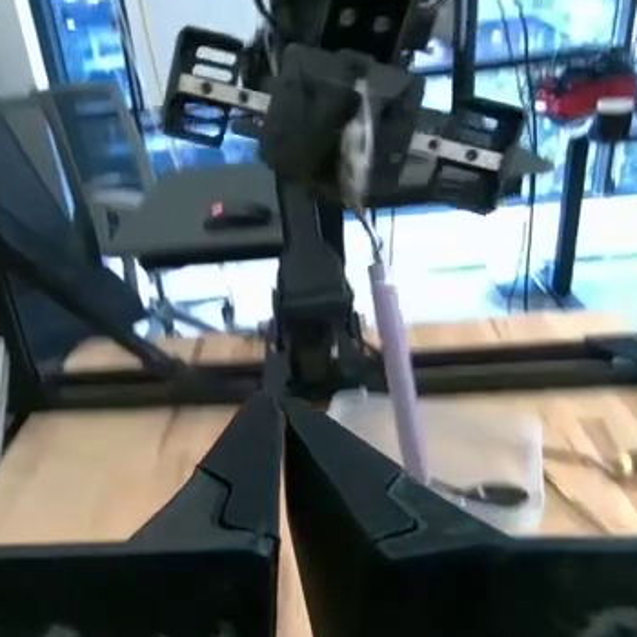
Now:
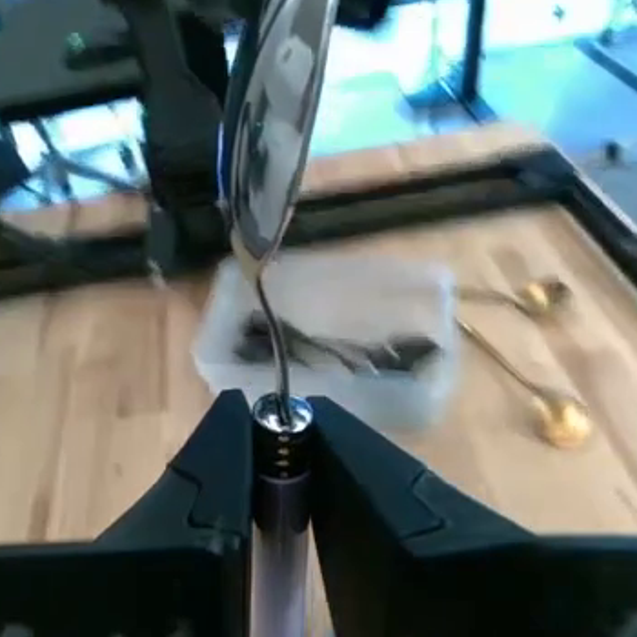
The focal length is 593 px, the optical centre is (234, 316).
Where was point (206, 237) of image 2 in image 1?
[315, 377]
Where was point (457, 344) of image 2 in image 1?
[544, 493]
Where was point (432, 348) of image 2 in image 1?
[521, 497]
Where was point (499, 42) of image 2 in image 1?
[593, 249]
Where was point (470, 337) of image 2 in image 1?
[558, 492]
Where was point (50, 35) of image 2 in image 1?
[194, 202]
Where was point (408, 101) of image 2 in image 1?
[500, 290]
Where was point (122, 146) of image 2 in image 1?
[225, 302]
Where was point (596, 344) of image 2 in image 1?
out of view
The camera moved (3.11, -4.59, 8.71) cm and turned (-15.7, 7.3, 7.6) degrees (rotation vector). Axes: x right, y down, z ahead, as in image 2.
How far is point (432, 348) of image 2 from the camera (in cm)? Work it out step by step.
Same point in image 1: (521, 497)
Lens distortion: small
Corrected for the turn = (521, 497) rotated by (15.7, -7.3, -7.6) degrees = (434, 294)
Parallax in y = 294 − 348 = -54 px
Pixels from centre = 294 − 316 = -22 px
Depth = (focal length × move down − pixels from centre × move ahead) ÷ parallax = (593 × (-4.59) − (-22) × 8.71) ÷ (-54) = (-2721.87 − (-191.62)) ÷ (-54) = -2530.25 ÷ (-54) = 46.9 cm
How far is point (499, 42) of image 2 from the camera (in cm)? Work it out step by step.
Same point in image 1: (593, 249)
Lens distortion: small
Corrected for the turn = (593, 249) rotated by (15.7, -7.3, -7.6) degrees = (498, 41)
Parallax in x = 498 − 499 = -1 px, too small to triangulate
Estimated depth ≈ 287.5 cm
